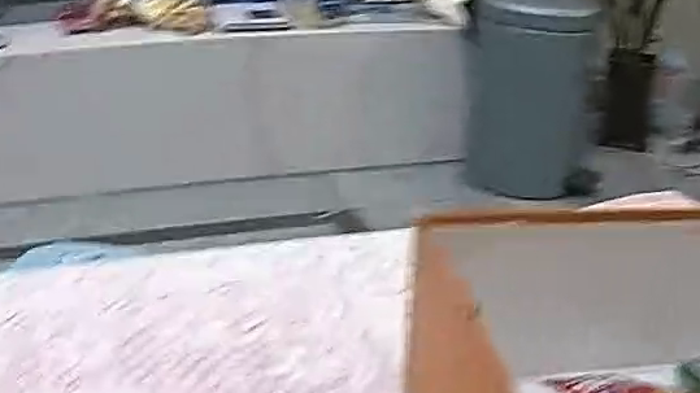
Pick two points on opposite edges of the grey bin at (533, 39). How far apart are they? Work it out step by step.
Actual size ~ 24.2 cm
Opposite edges: (469, 87), (586, 98)
Apparent size = sqrt((586 - 469)**2 + (98 - 87)**2) = 118 px
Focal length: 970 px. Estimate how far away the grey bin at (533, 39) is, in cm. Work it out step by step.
Depth = focal length * actual size / apparent size = 970 * 24.2 / 118 = 198.9 cm
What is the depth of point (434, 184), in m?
2.031
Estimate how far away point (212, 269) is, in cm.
72.6
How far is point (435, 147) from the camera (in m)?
2.091
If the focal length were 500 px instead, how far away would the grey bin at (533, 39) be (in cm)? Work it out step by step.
Depth = focal length * actual size / apparent size = 500 * 24.2 / 118 = 102.5 cm
